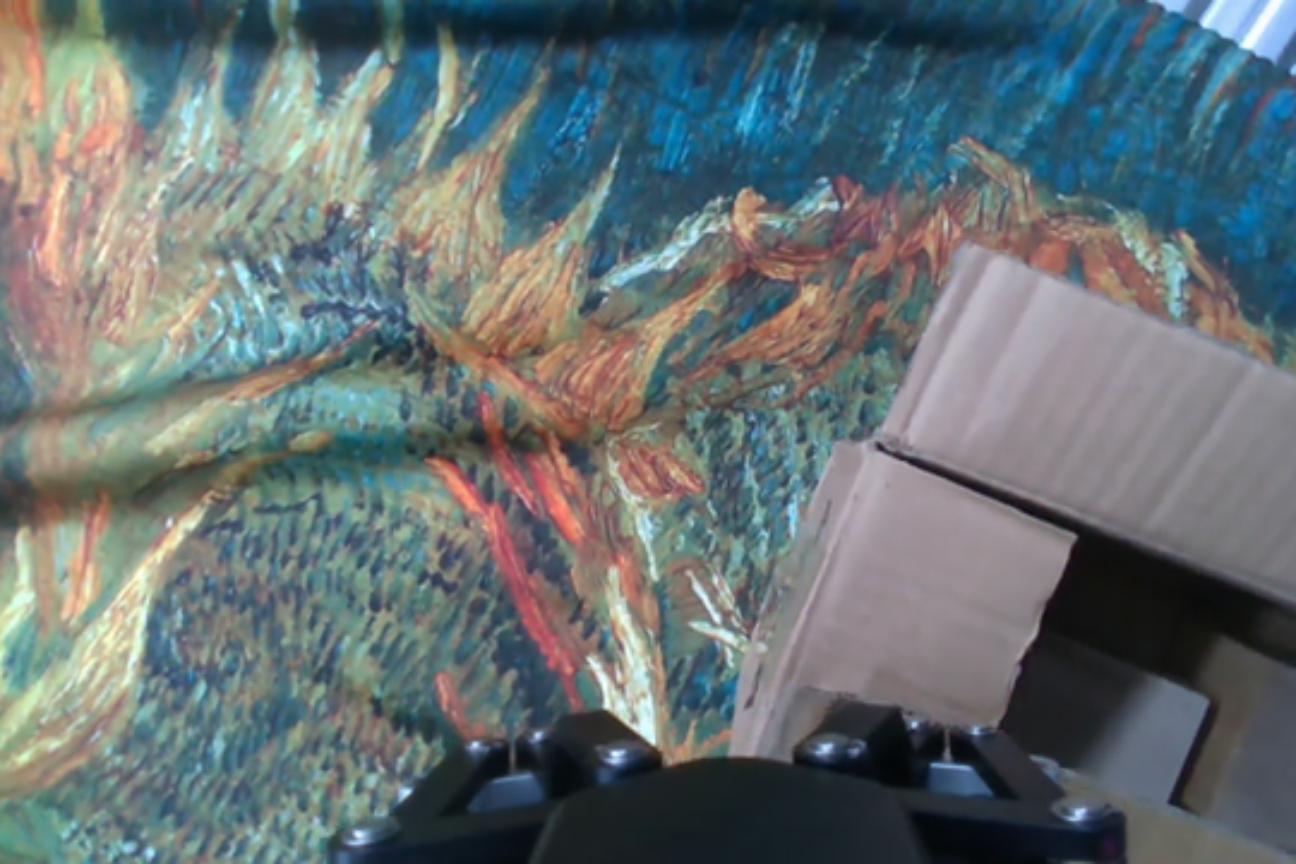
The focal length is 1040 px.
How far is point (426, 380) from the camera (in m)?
0.387
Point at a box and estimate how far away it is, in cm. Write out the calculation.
Position in the image: (1222, 464)
Endpoints: (1191, 564), (1267, 367)
Span in the image = sqrt((1267 - 1191)^2 + (564 - 367)^2) = 211 px
True span: about 5.2 cm
Depth = focal length * true span / span in the image = 1040 * 5.2 / 211 = 25.6 cm
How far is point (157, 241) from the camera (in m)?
0.411
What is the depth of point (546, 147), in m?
0.409
